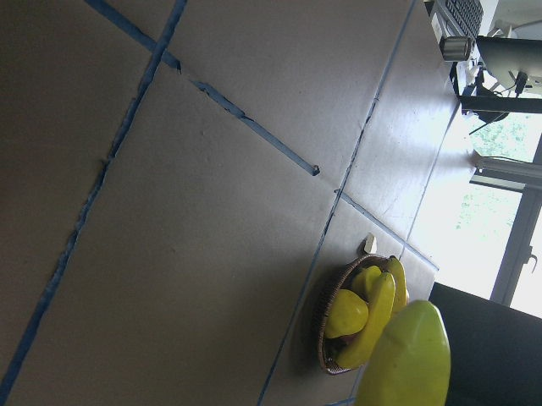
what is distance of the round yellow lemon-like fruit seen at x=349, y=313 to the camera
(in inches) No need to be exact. Roughly 25 inches.
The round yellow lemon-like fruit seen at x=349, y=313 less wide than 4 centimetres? No.
